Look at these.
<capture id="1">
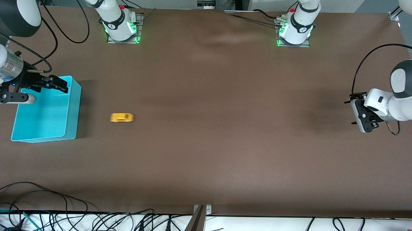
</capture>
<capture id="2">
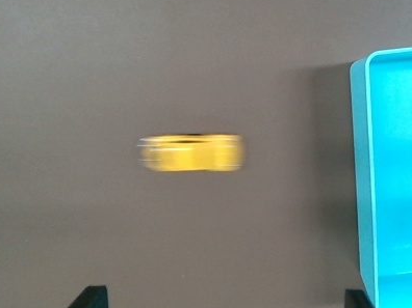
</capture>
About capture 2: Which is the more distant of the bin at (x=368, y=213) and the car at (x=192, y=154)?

The car

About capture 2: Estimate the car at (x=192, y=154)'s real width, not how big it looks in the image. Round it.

5 centimetres

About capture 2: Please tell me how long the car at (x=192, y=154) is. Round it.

13 centimetres

